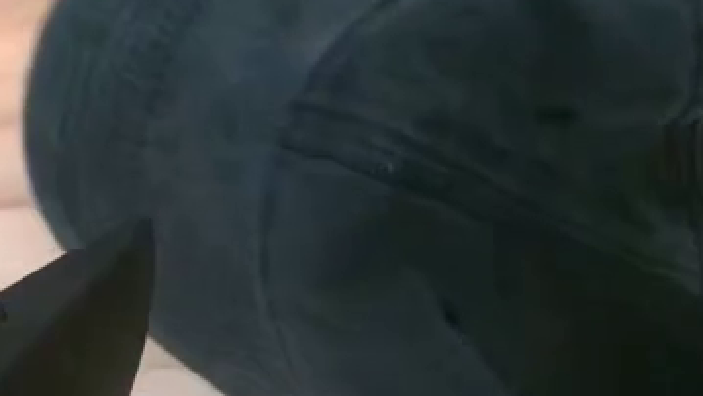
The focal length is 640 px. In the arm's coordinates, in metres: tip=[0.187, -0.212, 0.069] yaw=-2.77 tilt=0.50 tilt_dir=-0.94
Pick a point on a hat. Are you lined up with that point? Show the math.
Hat: at (470, 173)
Spot straight below the gripper: (339, 233)
Gap right in the image ≈ 0.033 m
Gap up in the image ≈ 0.015 m
Image right, in the arm's axes = (cos(yaw), sin(yaw)) = (cos(-2.77), sin(-2.77)) = (-0.932, -0.363)
Image up, in the arm's axes = (-sin(yaw), cos(yaw)) = (0.363, -0.932)
Move = gap right × image right + gap up × image up = 0.033 × (-0.932, -0.363) + 0.015 × (0.363, -0.932) = (-0.025, -0.026) m
Goal = tip + move = (0.187, -0.212) + (-0.025, -0.026) = (0.162, -0.238) m
Distance to move = √((-0.025)² + (-0.026)²) = 0.036 m
Lined up (within 0.02 m)? 0.036 ≥ 0.02, so no
